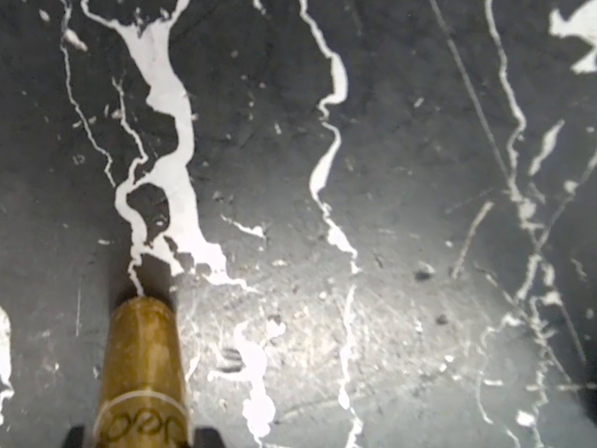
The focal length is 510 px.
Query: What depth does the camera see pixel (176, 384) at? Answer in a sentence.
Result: Pixel (176, 384) is at a depth of 0.106 metres.
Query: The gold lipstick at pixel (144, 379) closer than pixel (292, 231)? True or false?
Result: true
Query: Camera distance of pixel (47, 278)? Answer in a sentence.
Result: The distance between the lens and pixel (47, 278) is 0.122 metres.
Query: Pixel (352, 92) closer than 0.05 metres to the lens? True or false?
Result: false
